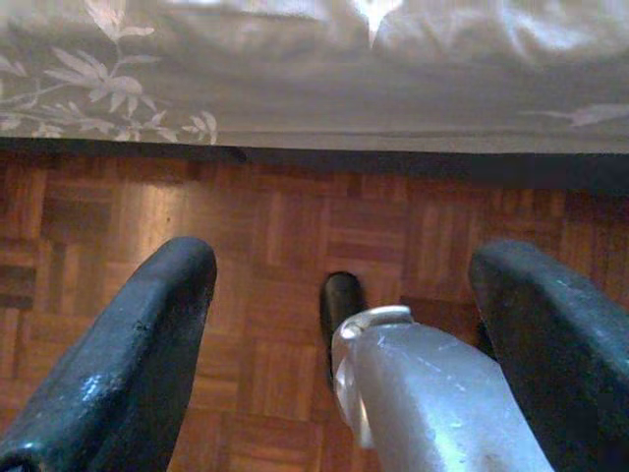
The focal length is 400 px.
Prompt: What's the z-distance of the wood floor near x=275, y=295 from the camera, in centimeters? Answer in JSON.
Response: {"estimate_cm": 66.0}

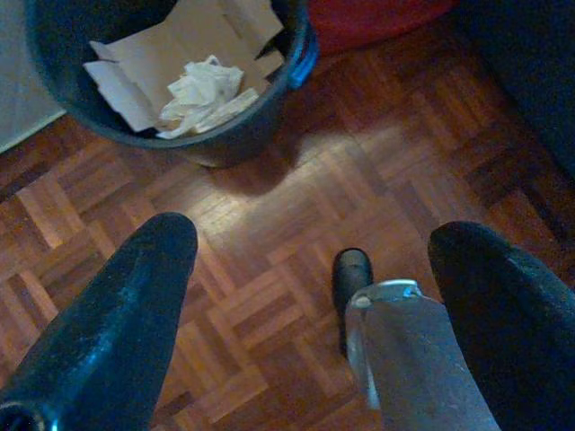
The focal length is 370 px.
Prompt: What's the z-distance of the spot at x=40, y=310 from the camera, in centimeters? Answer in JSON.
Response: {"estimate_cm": 63.7}

